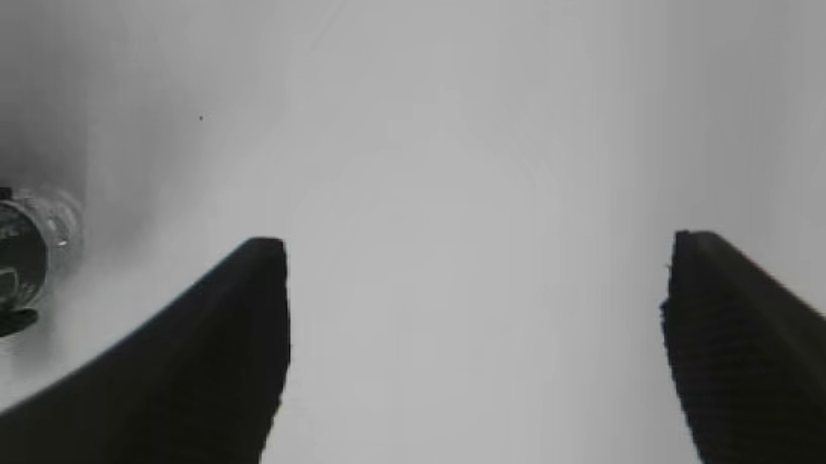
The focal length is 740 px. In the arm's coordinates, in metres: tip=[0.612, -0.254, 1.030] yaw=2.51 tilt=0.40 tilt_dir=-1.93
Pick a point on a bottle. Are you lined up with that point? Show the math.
Bottle: pixel (27, 245)
Going straight down, the gripper lands at: (527, 164)
Gap right in the picture ~ -0.238 m
Gap up in the picture ~ -0.037 m
Picture right, in the arm's axes = (cos(yaw), sin(yaw)) = (cos(2.51), sin(2.51)) = (-0.807, 0.590)
Picture up, in the arm's axes = (-sin(yaw), cos(yaw)) = (-0.590, -0.807)
Move = gap right * picture right + gap up * picture up = -0.238 * (-0.807, 0.590) + (-0.037) * (-0.590, -0.807) = (0.214, -0.111) m
Goal = tip + move = (0.612, -0.254) + (0.214, -0.111) = (0.826, -0.365) m
Length of the move = sqrt(0.214**2 + (-0.111)**2) = 0.241 m
Lined up (within 0.02 m)? 0.241 >= 0.02, so no
